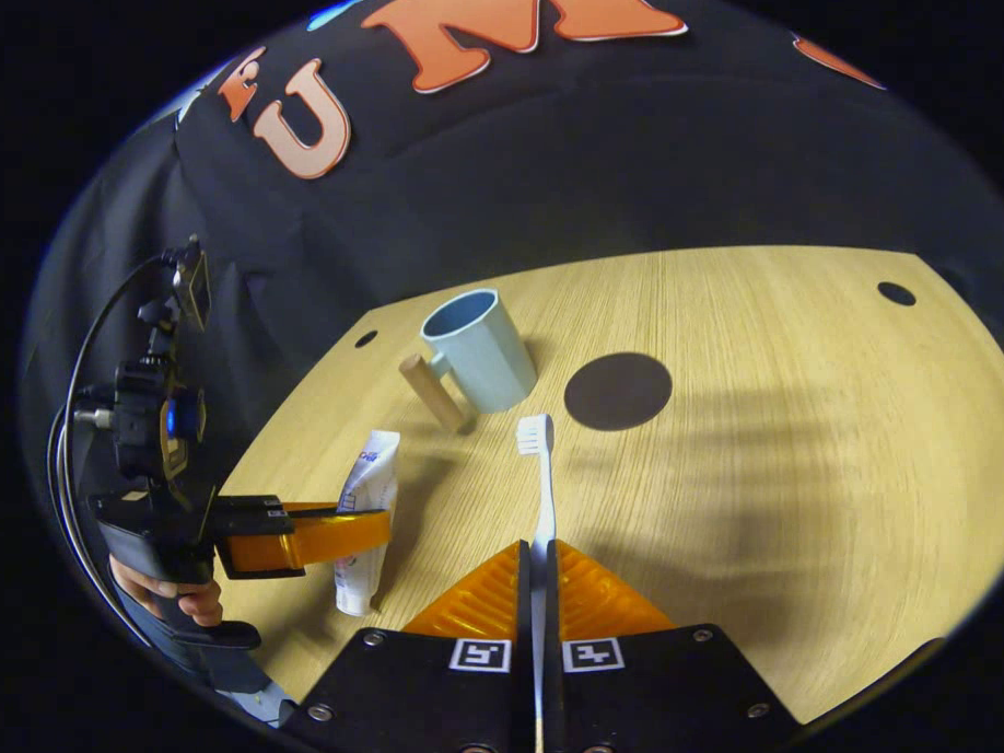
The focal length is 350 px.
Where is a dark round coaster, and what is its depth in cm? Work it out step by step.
Position in the image: (619, 385)
Endpoints: (566, 404), (671, 378)
Span in the image = √((671 - 566)² + (404 - 378)²) = 108 px
True span ≈ 9.2 cm
Depth = focal length × true span / span in the image = 350 × 9.2 / 108 = 29.8 cm
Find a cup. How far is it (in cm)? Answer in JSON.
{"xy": [473, 339], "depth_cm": 26.0}
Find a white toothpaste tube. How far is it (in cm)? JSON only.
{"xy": [371, 484], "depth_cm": 21.3}
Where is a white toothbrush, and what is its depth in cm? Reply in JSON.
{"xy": [536, 427], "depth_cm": 16.8}
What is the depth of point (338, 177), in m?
0.428
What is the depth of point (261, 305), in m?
0.676
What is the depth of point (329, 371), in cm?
54.5
